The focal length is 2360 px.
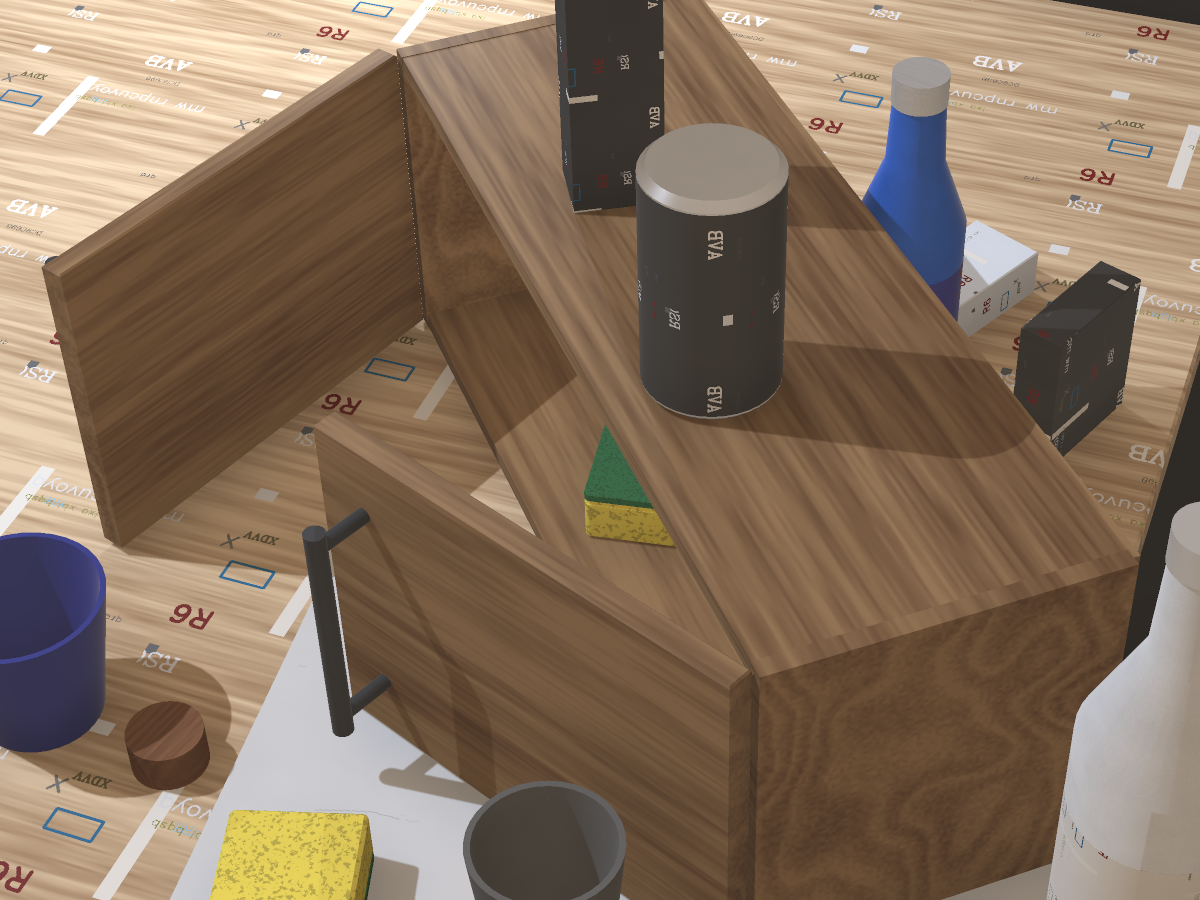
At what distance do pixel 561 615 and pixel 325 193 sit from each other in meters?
0.390

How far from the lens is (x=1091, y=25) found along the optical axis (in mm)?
1673

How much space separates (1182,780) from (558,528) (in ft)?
1.530

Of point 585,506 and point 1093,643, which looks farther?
point 585,506

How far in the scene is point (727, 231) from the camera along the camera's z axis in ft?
3.280

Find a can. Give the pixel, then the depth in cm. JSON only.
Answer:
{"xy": [711, 269], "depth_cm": 101.3}

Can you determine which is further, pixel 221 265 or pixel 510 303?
pixel 510 303

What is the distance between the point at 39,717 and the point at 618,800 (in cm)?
30.5

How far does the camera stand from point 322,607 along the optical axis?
109.3 centimetres

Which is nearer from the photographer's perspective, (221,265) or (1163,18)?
(221,265)

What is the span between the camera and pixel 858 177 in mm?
1544

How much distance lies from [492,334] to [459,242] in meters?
0.058

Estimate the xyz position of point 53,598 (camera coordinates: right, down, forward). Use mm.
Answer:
(-281, 76, 1214)

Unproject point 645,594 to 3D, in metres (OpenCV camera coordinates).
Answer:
(0.024, 0.076, 1.247)

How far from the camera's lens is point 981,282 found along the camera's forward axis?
1.407 metres

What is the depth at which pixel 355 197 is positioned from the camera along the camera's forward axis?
1335 mm

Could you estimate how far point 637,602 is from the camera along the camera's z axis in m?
0.989

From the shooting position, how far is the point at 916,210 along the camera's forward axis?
1245mm

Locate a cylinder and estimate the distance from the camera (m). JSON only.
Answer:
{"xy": [167, 745], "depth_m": 1.164}
